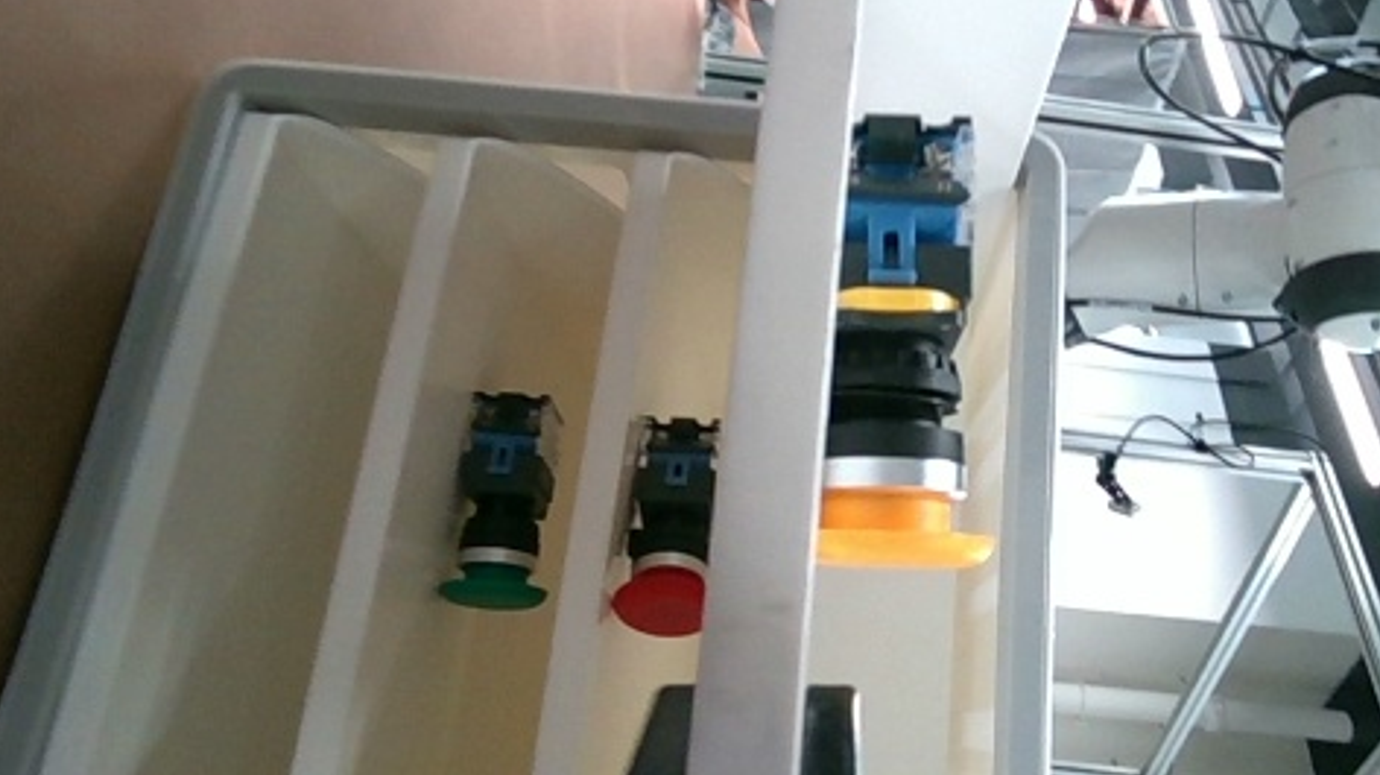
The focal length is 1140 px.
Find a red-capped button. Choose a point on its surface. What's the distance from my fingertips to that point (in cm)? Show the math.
Where the fingertips would meet: at (759, 751), depth ≈ 16.4 cm
Red-capped button: at (668, 539), depth ≈ 40.5 cm
Ahead = object depth − fingertip depth = 40.5 − 16.4 = 24.1 cm
Right of the fingertips ≈ -4.8 cm
Down from the fingertips ≈ 1.5 cm
Straight-line distance = √(ahead² + right² + down²) = √(24.1² + (-4.8)² + 1.5²) = 24.6 cm
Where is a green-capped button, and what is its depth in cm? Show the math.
Pixel: (498, 516)
Edges: (491, 610), (508, 391)
Size in pixels = √((508 − 491)² + (610 − 391)²) = 220 px
True size ≈ 8.1 cm
Depth = focal length × true size ÷ size in pixels = 1140 × 8.1 ÷ 220 = 42.0 cm
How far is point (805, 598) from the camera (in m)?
0.12
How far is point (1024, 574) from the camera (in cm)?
32.9
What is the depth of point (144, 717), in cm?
33.3
